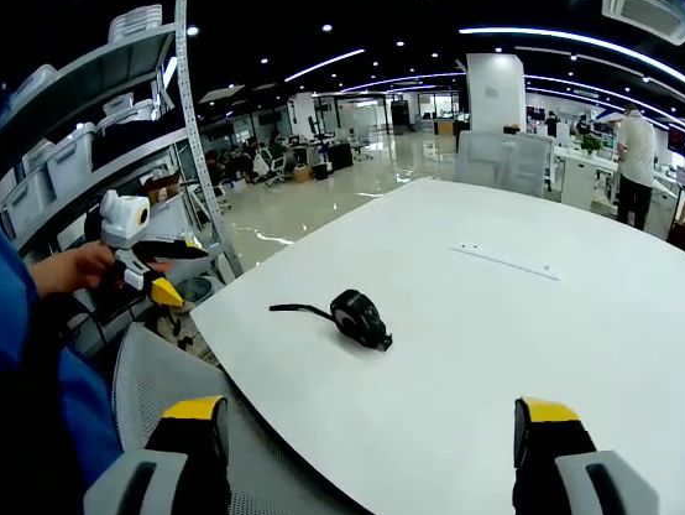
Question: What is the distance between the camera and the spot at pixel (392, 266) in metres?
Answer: 0.62 metres.

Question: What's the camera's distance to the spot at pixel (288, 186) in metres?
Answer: 5.16 metres.

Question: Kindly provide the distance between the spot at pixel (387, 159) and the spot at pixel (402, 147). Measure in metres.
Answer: 0.55 metres.

